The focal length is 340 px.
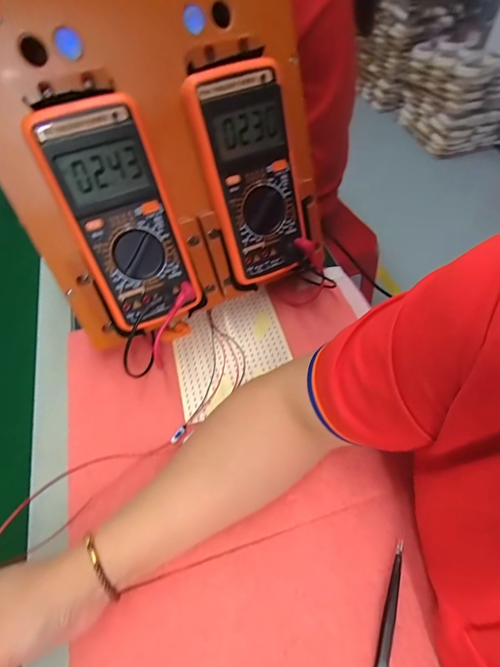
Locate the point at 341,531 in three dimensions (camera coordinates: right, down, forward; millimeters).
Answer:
(76, 166, 286)

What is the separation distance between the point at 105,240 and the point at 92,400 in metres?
0.164

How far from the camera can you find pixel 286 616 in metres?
0.256

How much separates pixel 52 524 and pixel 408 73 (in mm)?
2446

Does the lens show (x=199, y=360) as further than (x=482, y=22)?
No

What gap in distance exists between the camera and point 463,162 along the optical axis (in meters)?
1.845

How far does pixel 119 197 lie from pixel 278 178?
0.145 metres

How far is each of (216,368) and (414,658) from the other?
0.911ft

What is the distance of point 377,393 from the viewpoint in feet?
0.709

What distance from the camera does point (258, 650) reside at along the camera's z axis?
0.245 m

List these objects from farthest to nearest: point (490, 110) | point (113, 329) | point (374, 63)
point (374, 63) → point (490, 110) → point (113, 329)

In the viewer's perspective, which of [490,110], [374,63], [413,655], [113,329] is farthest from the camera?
[374,63]

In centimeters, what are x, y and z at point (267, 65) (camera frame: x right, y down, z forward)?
(1.4, -21.9, 28.1)

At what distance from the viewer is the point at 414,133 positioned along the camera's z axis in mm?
1830

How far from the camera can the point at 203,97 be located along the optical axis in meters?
0.275

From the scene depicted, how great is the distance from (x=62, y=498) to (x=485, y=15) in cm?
268.8

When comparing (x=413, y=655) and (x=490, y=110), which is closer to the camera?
(x=413, y=655)

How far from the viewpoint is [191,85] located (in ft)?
0.896

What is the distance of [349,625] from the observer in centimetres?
25.1

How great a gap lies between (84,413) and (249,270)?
8.68 inches

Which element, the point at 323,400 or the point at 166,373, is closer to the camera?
the point at 323,400

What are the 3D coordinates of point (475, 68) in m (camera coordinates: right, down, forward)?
(1.060, -1.243, 1.611)

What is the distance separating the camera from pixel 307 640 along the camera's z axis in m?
0.247
